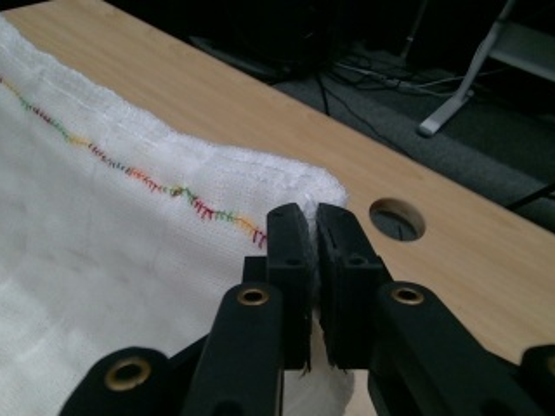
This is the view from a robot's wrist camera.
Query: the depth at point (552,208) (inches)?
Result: 52 inches
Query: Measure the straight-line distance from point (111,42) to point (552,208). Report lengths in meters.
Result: 1.48 meters
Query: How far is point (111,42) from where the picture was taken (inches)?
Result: 18 inches
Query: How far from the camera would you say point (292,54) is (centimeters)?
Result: 158 centimeters
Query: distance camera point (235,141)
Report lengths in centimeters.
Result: 37 centimeters
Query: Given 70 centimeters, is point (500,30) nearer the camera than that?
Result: no
